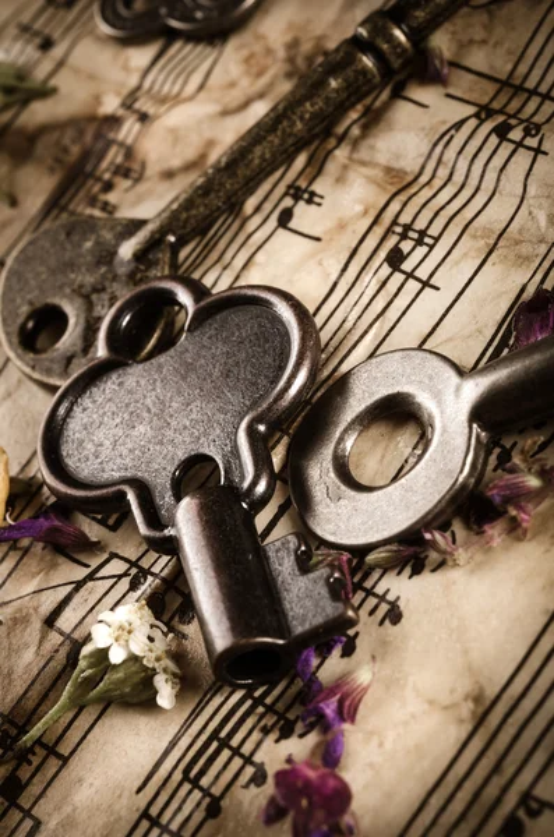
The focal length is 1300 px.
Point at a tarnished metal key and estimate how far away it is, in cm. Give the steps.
Position in the image: (184, 430)
Endpoints: (145, 285), (274, 678)
Span in the image = √((274 − 145)² + (678 − 285)²) = 414 px
Real span ≈ 3.7 cm
Distance = focal length × real span ÷ span in the image = 1300 × 3.7 ÷ 414 = 11.6 cm
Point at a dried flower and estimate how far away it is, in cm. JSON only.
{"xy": [338, 710], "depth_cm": 10.9}
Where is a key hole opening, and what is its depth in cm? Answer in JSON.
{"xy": [387, 448], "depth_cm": 11.7}
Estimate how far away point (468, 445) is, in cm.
10.8
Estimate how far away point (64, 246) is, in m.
0.14
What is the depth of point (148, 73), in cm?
15.5
